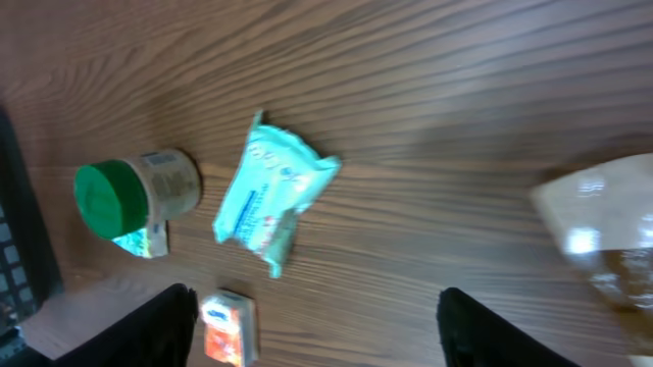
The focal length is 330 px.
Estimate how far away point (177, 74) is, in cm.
30.9
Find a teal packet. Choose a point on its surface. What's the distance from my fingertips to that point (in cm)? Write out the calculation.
Where the fingertips would meet: at (323, 303), depth ≈ 9.5 cm
Teal packet: at (284, 174), depth ≈ 24.7 cm
Forward = object depth - fingertip depth = 24.7 - 9.5 = 15.2 cm
Right of the fingertips ≈ -2.9 cm
Down from the fingertips ≈ -4.0 cm
Straight-line distance = √(forward² + right² + down²) = √(15.2² + (-2.9)² + (-4.0)²) = 16.0 cm
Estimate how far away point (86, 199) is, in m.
0.282
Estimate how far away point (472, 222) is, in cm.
21.4
